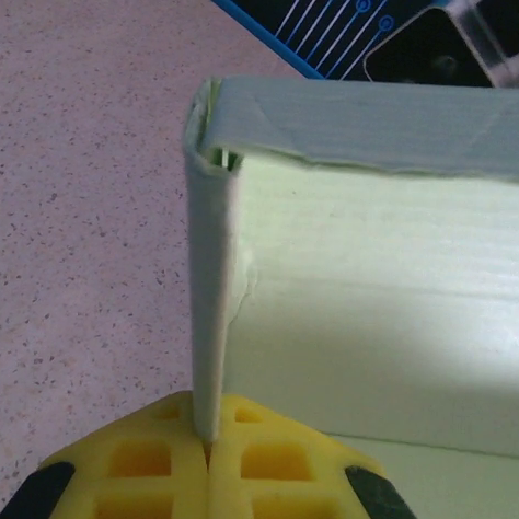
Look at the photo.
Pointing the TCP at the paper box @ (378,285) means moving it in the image up.
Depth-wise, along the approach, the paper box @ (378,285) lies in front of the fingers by 0.8 inches.
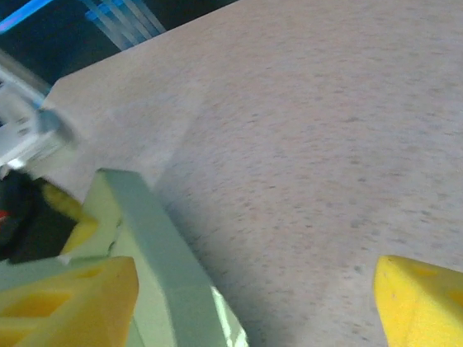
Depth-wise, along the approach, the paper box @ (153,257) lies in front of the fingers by 3.8 inches.
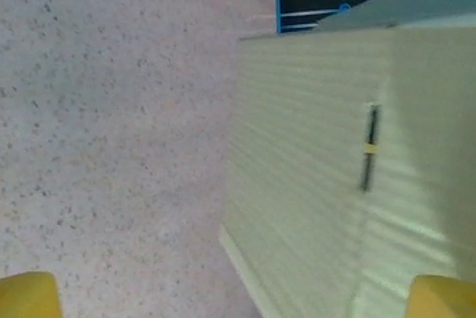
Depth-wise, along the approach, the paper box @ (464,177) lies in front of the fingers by 0.5 inches.
